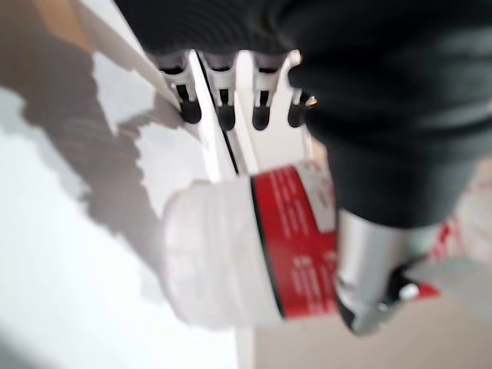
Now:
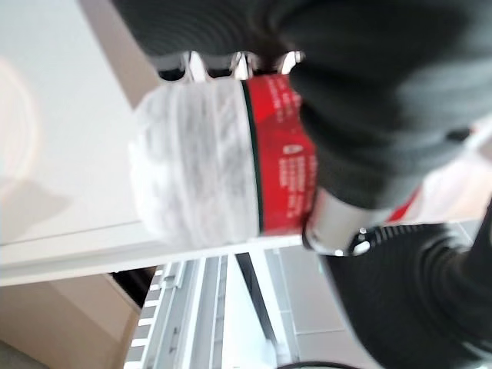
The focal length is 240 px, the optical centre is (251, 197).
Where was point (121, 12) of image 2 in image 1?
on the gripper
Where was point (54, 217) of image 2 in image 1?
out of view
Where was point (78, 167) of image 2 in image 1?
out of view
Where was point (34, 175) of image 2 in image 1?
out of view
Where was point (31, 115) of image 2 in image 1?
out of view
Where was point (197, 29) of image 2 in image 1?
on the gripper
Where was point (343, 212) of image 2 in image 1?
on the gripper
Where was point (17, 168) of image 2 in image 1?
out of view
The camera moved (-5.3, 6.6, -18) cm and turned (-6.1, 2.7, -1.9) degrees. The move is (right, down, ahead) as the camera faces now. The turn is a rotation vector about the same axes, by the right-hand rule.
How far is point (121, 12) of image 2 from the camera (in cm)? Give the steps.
In image 1: it moves with the camera, so can't triangulate
Estimated depth ≈ 6.3 cm
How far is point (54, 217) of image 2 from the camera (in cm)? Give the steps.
In image 1: out of view, so can't triangulate
Estimated depth ≈ 31.8 cm
